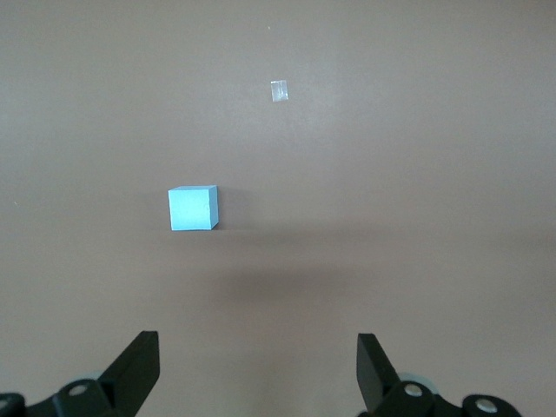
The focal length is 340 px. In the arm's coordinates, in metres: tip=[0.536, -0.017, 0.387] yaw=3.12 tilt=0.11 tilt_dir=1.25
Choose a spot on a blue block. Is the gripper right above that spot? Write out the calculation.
Blue block: pixel (194, 203)
Spot straight below the gripper: (281, 205)
Offset right in the picture ≈ -0.126 m
Offset up in the picture ≈ 0.013 m
Picture right, in the arm's axes = (cos(yaw), sin(yaw)) = (cos(3.12), sin(3.12)) = (-1.000, 0.022)
Picture up, in the arm's axes = (-sin(yaw), cos(yaw)) = (-0.022, -1.000)
Move = offset right * picture right + offset up * picture up = -0.126 * (-1.000, 0.022) + 0.013 * (-0.022, -1.000) = (0.126, -0.016) m
Goal = tip + move = (0.536, -0.017) + (0.126, -0.016) = (0.662, -0.033) m
Distance to move = sqrt(0.126^2 + (-0.016)^2) = 0.127 m
Lined up (within 0.02 m)? 0.127 >= 0.02, so no
